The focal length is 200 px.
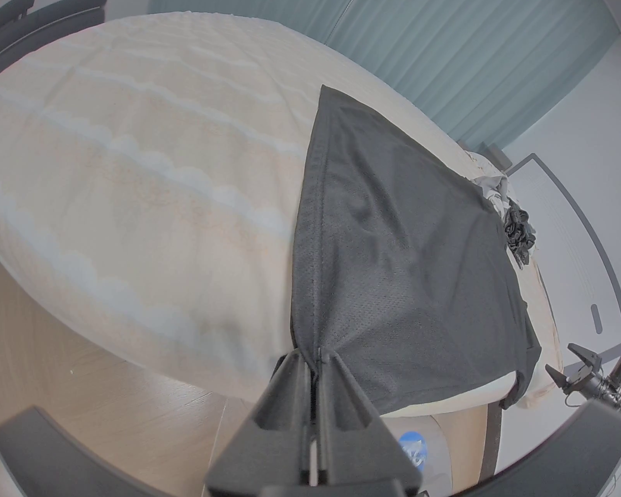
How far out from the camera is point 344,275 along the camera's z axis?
0.126 m

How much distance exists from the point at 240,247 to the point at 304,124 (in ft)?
0.543

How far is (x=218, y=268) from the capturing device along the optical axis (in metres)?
0.094

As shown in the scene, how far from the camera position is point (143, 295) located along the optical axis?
73mm

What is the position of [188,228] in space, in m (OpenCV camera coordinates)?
(-0.063, -0.010, 0.094)

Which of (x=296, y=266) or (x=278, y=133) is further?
(x=278, y=133)

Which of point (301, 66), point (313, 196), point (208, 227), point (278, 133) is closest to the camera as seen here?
point (208, 227)

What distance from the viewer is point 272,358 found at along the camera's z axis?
0.312ft

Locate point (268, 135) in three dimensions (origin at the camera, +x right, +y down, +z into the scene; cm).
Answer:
(-3.6, -9.8, 16.0)

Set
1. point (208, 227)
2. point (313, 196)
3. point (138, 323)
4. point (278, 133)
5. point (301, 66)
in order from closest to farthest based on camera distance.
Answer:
point (138, 323)
point (208, 227)
point (313, 196)
point (278, 133)
point (301, 66)

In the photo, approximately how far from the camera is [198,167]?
0.112 meters

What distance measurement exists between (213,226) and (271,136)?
10.6cm

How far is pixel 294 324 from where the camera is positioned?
3.99 inches

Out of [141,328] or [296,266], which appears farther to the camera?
[296,266]

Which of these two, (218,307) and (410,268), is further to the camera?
(410,268)

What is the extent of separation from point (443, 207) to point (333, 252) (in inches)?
9.03

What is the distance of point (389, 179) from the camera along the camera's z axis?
0.214 metres

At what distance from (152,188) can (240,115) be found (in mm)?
111

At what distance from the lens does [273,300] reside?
0.327ft

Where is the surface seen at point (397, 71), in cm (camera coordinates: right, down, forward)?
(63.2, -128.9, 108.7)

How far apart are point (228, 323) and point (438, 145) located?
2.553 ft

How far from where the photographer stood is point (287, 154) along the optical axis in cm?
15.9

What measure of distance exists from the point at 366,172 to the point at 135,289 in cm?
21.3
